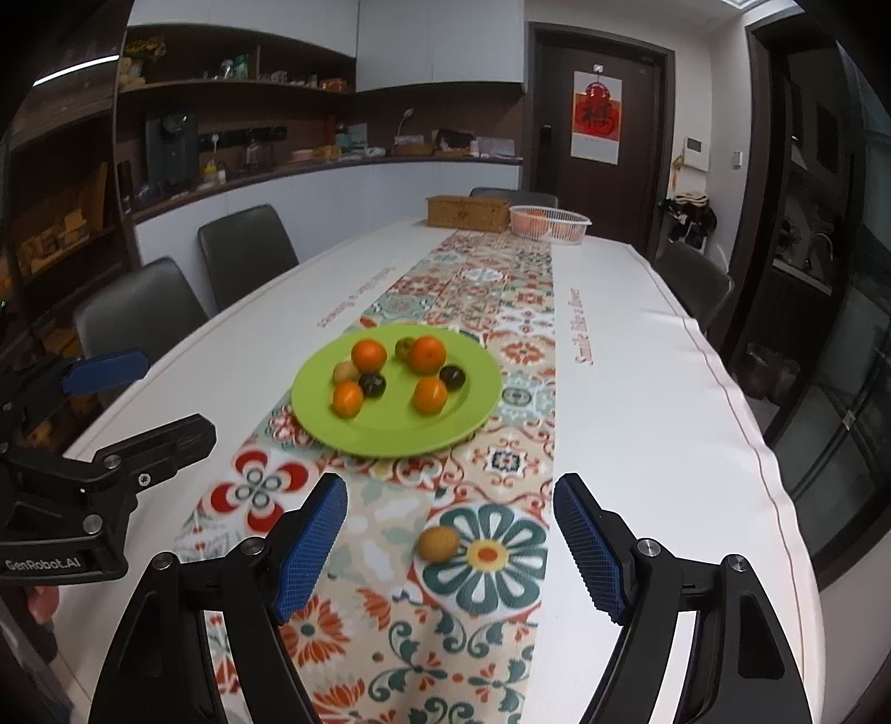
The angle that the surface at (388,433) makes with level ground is 20 degrees.
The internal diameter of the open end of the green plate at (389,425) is 20 cm.
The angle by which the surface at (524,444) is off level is 1 degree.
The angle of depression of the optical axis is 34 degrees.
